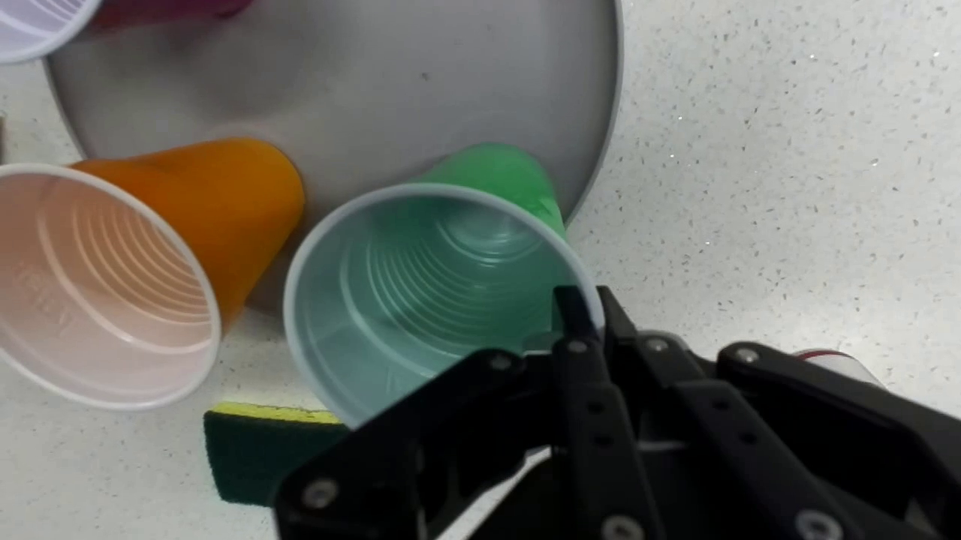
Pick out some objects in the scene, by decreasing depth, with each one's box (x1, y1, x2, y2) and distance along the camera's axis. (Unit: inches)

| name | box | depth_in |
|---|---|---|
| gray round tray | [47, 0, 622, 314] | 10.4 |
| orange plastic cup | [0, 139, 305, 410] | 8.9 |

